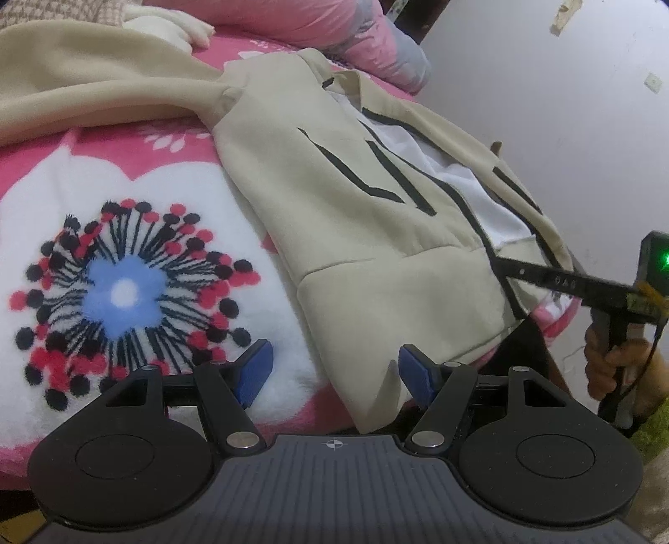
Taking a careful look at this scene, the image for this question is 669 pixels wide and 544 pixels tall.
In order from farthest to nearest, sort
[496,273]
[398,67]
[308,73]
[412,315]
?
[398,67]
[308,73]
[496,273]
[412,315]

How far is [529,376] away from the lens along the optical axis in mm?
84

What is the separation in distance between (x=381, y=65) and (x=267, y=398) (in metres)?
1.070

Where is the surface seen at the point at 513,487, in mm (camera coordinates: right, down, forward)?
(35, 41, 44)

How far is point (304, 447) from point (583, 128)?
164.0 centimetres

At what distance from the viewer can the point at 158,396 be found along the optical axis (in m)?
0.075

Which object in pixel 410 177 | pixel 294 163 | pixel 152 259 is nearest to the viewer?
pixel 152 259

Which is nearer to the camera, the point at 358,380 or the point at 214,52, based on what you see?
the point at 358,380

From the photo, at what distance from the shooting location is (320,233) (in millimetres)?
201

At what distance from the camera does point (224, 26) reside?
0.511 meters

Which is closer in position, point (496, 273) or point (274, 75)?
point (496, 273)

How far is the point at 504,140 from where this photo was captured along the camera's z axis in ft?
4.425

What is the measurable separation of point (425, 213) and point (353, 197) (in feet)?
0.278

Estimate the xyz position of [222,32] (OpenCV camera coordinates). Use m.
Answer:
(-0.249, -0.540, 0.504)

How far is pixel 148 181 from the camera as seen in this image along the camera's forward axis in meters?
0.174

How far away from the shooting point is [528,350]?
0.913ft

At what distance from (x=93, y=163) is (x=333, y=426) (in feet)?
0.738

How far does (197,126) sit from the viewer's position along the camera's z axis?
23.8 cm

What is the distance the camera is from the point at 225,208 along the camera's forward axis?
0.193 metres

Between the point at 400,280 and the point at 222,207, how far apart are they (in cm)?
12.7

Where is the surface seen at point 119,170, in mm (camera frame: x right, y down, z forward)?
(-145, -72, 167)

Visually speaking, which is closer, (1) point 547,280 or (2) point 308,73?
(1) point 547,280

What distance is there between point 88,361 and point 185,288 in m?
0.063
